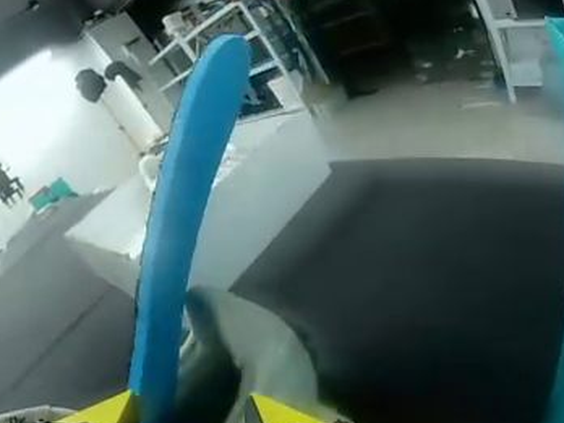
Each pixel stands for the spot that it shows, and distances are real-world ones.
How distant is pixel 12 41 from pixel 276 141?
5.137m

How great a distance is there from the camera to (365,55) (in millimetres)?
4612

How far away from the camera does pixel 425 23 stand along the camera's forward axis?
3.672 meters

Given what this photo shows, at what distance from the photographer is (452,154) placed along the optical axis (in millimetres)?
1931

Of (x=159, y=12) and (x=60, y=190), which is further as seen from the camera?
(x=159, y=12)

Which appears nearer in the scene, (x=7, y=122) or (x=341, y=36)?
(x=7, y=122)

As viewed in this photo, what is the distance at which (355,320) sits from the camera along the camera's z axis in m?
0.252

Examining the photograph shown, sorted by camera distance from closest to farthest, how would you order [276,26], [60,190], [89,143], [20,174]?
[60,190], [276,26], [20,174], [89,143]

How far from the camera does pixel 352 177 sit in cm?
44.2

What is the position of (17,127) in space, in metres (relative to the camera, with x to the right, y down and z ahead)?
(-3.304, -1.284, 3.397)

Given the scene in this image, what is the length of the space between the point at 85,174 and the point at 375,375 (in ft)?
15.690

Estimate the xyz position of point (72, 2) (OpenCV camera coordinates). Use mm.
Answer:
(-2821, -3389, 3787)

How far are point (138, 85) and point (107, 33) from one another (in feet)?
3.399

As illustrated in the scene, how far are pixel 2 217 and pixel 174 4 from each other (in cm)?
396.9

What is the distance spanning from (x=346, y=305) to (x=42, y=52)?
524.8 cm

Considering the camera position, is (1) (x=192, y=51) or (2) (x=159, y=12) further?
(2) (x=159, y=12)

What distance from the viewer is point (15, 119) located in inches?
133.05

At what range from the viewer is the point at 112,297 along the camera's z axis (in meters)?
0.469

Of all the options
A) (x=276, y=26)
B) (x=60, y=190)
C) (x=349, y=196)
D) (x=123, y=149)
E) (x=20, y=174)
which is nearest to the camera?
(x=349, y=196)

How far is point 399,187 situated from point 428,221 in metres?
0.075

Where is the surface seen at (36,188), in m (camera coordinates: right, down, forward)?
(-3.095, -0.417, 3.590)

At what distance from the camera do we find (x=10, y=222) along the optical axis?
3.244m

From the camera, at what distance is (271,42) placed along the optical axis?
10.153 feet
